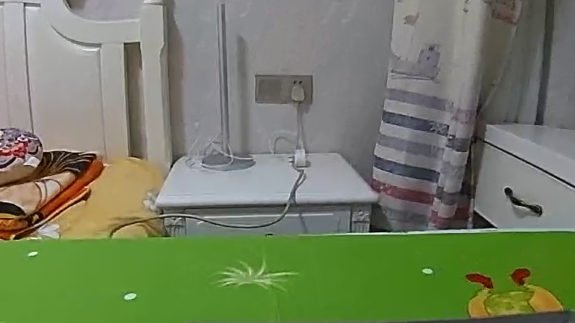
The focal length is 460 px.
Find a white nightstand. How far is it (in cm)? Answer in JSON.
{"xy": [336, 201], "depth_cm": 105.1}
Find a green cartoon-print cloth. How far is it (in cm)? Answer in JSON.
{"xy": [103, 310], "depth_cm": 36.3}
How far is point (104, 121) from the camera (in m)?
1.348
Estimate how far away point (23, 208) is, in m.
0.949
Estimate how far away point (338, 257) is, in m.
0.440
